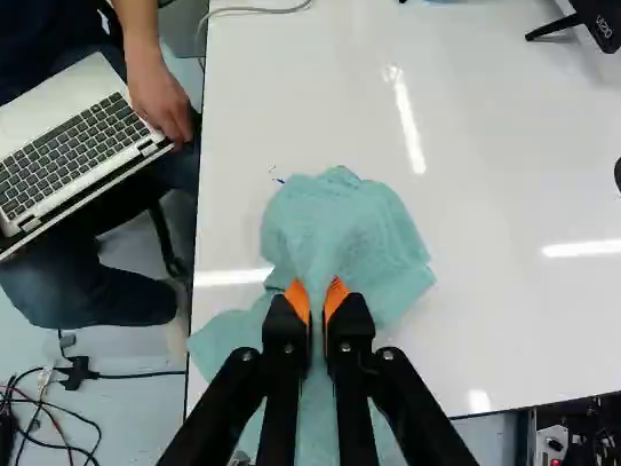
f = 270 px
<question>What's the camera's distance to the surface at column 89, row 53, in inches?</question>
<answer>21.6</answer>
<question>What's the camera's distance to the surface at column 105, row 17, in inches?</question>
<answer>25.7</answer>
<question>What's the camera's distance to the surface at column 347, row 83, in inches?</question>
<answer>13.9</answer>
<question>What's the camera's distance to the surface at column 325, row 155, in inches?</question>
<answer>12.3</answer>
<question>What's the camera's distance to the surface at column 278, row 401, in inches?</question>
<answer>4.0</answer>
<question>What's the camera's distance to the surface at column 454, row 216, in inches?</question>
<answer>11.1</answer>
